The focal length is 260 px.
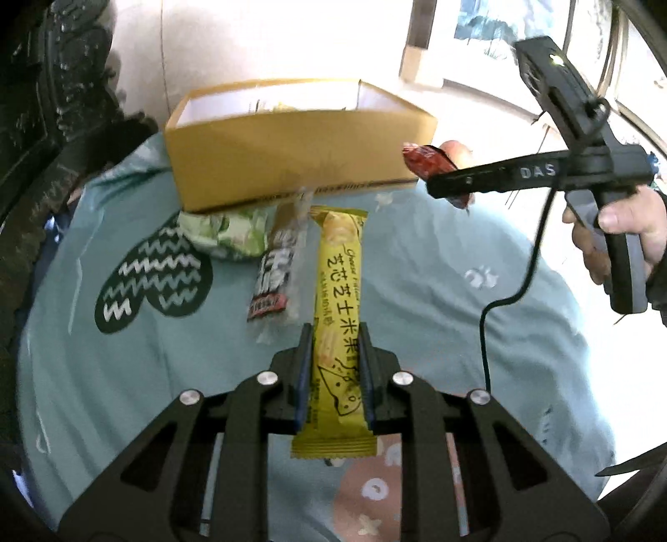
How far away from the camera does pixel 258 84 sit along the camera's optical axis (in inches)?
13.47

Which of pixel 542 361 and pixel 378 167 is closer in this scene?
pixel 542 361

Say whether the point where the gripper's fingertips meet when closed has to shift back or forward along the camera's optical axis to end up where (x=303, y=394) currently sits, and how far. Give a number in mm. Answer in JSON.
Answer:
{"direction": "back", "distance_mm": 57}

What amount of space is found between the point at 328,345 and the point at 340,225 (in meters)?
0.065

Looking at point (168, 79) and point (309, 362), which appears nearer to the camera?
point (309, 362)

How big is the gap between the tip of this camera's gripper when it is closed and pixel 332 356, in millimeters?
31

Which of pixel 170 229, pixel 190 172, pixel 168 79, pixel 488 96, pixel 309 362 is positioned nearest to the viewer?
pixel 309 362

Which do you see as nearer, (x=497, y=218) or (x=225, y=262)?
(x=225, y=262)

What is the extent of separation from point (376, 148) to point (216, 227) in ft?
0.663

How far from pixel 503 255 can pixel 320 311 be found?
0.291 m

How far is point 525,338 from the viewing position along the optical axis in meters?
0.203

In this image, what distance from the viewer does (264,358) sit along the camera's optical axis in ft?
0.592

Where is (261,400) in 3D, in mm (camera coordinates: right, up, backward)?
(-21, -40, -66)

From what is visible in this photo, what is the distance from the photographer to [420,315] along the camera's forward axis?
21.9 cm

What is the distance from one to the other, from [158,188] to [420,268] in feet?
1.195

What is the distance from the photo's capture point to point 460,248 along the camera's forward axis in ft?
0.929

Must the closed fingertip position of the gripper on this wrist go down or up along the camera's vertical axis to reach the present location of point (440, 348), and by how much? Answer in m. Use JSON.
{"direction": "down", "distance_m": 0.036}

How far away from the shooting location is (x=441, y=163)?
0.590ft

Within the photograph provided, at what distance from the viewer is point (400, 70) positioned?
417 mm

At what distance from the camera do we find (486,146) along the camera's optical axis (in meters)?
0.674

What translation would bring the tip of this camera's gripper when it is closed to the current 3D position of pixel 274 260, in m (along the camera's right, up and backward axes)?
(-0.049, 0.039, -0.083)

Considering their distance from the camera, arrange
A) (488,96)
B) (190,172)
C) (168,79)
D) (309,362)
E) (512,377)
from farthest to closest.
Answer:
(488,96), (168,79), (190,172), (512,377), (309,362)

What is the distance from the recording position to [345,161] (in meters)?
0.282

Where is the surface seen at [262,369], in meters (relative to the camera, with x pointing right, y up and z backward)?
(-0.052, -0.077, -0.175)

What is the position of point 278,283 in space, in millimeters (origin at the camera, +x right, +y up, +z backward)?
(-43, -14, -198)

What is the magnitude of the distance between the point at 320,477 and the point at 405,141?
13.79 inches

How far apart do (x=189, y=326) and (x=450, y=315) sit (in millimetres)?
235
